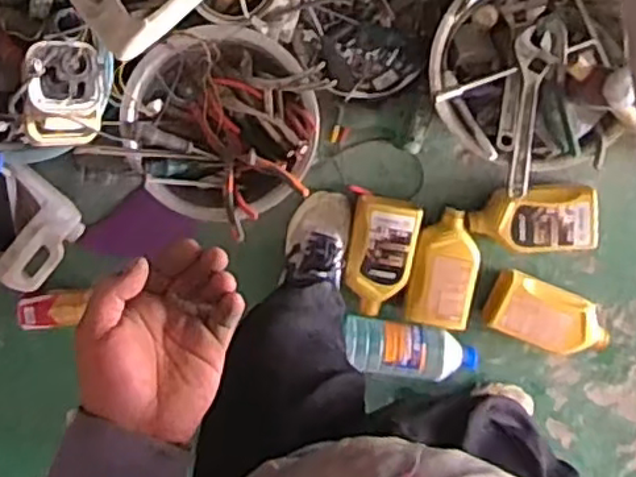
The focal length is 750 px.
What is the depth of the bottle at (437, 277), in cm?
138.7
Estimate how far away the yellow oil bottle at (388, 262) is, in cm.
139.3
